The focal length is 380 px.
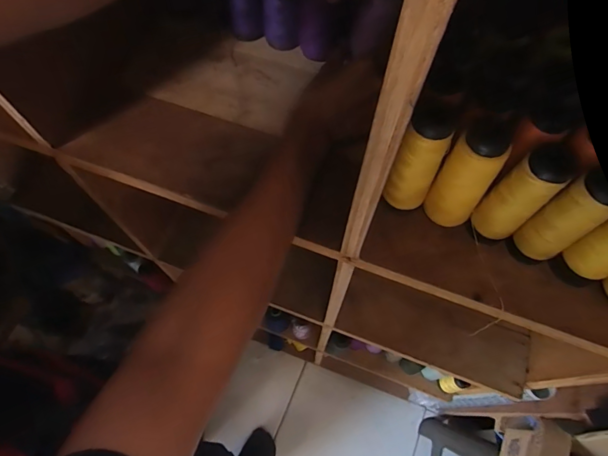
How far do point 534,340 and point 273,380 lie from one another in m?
0.797

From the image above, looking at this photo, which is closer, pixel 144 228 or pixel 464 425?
pixel 144 228

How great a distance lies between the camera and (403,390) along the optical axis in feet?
3.497

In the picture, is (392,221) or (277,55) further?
(277,55)

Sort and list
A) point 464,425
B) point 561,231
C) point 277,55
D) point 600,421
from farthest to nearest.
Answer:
point 464,425 → point 600,421 → point 277,55 → point 561,231

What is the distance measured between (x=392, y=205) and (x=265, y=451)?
1.028 meters

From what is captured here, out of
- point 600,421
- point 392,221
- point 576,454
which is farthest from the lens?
point 576,454

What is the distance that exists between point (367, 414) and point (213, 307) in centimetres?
113.9

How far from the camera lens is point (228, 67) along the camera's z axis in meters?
0.457

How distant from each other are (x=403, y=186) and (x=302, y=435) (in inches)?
44.94

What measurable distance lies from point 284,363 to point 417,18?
1185 mm

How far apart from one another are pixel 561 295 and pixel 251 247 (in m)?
0.284

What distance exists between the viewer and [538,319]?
33.3 centimetres

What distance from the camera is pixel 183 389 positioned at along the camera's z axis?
207 mm

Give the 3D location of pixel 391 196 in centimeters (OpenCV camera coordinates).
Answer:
(8.3, -3.0, 35.7)

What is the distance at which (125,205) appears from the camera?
1.733 feet

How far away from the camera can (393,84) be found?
0.554 ft

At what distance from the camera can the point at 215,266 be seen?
0.264 meters

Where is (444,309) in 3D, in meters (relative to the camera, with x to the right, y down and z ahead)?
(0.231, 0.134, 0.621)

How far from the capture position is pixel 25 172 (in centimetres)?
73.4

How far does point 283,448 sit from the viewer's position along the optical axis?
3.976 ft

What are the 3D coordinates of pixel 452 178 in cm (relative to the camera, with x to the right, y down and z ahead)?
(12.3, -4.1, 31.3)

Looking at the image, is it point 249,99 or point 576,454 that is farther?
point 576,454
